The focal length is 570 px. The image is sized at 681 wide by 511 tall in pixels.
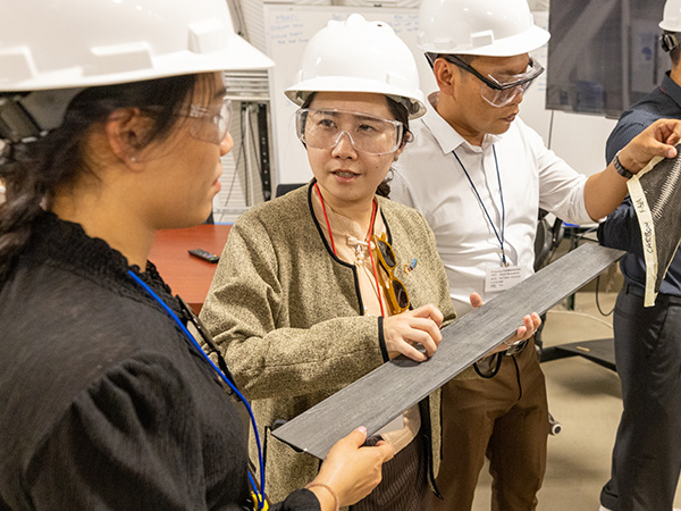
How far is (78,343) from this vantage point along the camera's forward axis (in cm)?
60

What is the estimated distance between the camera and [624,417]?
2.29 metres

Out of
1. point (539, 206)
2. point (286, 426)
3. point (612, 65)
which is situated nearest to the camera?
point (286, 426)

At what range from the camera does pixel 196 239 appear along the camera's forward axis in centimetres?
333

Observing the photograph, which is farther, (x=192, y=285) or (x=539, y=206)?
(x=192, y=285)

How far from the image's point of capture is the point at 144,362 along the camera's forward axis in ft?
2.03

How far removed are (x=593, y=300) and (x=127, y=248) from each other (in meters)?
4.86

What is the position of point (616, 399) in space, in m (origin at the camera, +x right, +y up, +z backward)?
(1.71, -0.89, -3.47)

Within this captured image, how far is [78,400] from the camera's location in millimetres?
574

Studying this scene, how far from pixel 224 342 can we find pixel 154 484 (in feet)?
2.00

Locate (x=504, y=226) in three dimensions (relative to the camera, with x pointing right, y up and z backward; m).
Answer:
(0.54, 0.10, -1.87)

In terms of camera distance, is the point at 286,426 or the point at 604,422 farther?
the point at 604,422

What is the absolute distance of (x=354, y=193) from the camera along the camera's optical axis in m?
1.38

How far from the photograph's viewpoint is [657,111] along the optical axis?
216 centimetres

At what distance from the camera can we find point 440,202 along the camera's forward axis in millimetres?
1807

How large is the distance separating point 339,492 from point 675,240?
1378 millimetres

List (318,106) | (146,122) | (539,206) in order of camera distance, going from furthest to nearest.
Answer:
1. (539,206)
2. (318,106)
3. (146,122)

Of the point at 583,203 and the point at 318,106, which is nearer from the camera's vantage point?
the point at 318,106

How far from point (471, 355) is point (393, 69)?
0.69m

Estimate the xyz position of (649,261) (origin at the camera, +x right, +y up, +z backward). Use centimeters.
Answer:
(90, -2, -163)

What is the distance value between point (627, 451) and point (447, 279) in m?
1.24

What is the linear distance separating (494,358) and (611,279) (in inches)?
147

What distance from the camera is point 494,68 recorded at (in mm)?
1712
